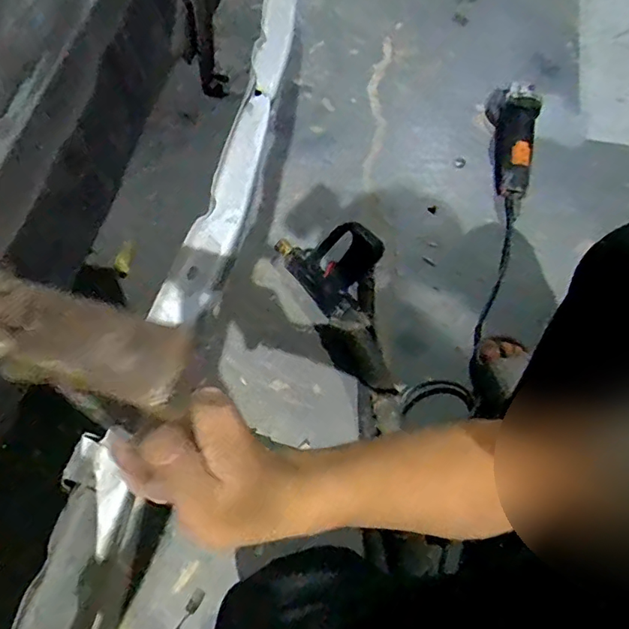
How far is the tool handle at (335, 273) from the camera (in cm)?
83.7
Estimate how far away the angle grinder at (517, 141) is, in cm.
93.4
